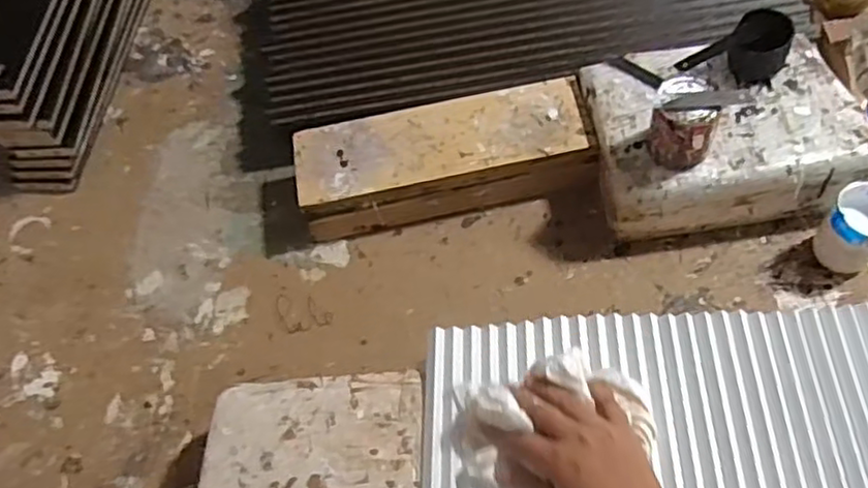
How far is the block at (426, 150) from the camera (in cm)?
79.4
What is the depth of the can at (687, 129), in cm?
68.3
